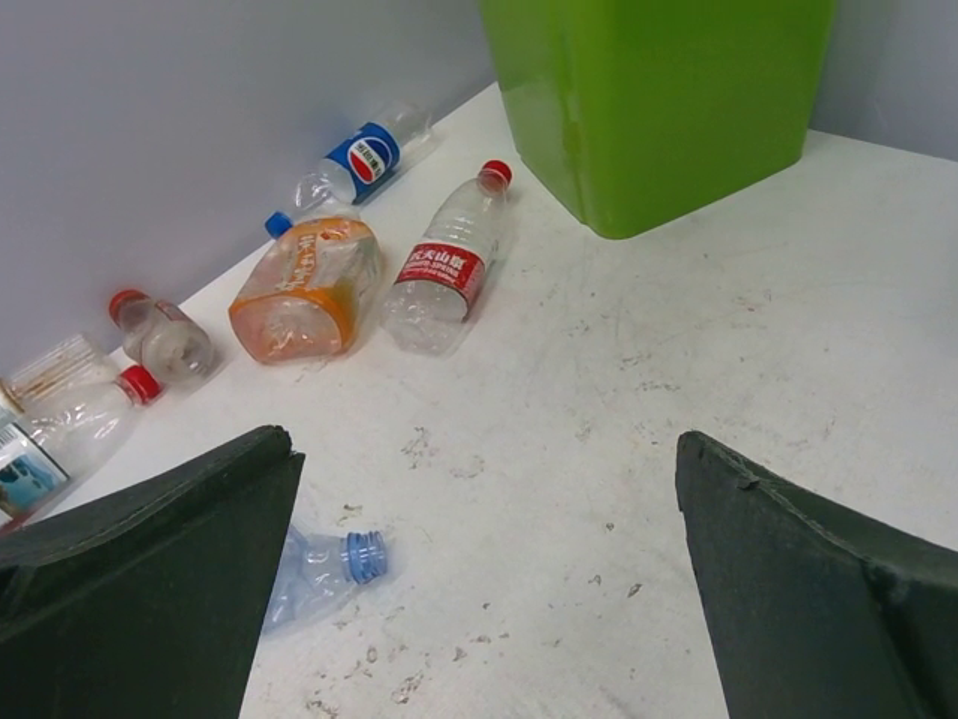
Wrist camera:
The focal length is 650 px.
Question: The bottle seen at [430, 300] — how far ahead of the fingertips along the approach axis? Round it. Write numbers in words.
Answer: Thirty-one centimetres.

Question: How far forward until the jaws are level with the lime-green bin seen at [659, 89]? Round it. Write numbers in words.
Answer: Forty-one centimetres.

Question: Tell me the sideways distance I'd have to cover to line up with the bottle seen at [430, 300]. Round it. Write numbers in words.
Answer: Left by six centimetres.

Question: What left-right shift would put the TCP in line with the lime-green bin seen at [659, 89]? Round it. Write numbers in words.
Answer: Right by twelve centimetres.

